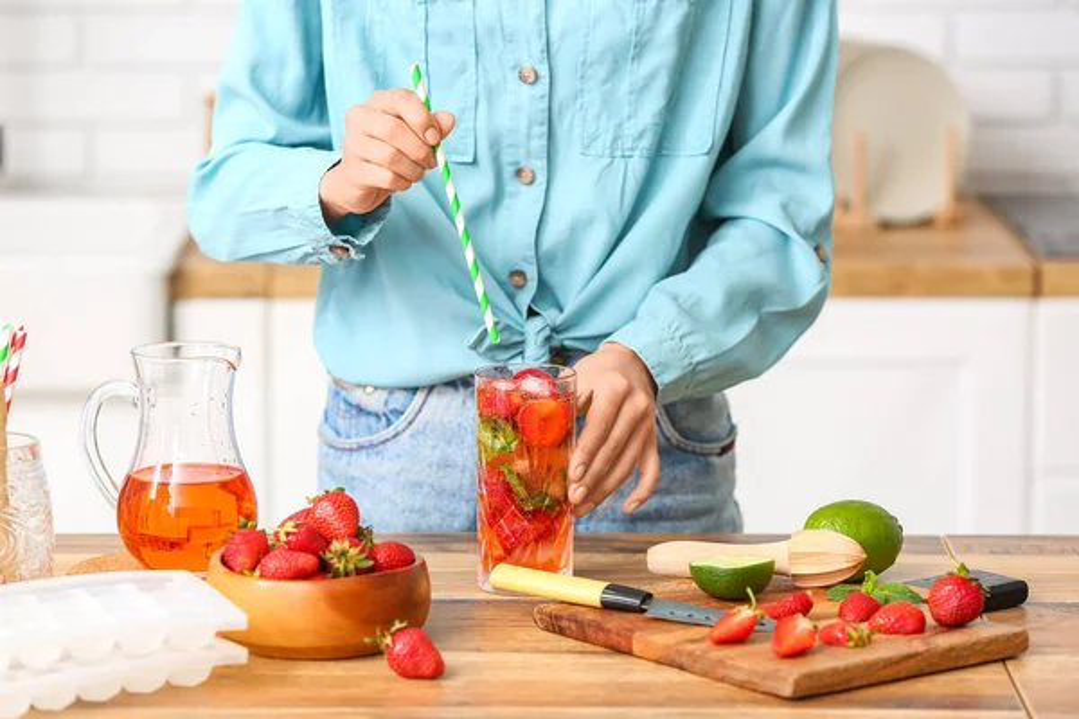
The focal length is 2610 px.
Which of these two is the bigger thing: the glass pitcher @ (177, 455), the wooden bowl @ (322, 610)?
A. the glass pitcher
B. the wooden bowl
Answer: A
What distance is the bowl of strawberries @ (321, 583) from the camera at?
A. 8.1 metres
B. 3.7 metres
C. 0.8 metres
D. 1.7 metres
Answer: D
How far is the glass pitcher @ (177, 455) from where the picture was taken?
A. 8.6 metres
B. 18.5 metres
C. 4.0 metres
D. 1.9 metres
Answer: D
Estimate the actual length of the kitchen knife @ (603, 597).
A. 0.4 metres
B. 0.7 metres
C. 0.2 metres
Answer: C
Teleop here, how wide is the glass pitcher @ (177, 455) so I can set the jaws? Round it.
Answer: 0.1 metres
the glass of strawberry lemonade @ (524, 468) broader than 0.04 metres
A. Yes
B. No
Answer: A
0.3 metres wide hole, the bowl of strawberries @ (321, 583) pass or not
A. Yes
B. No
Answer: A
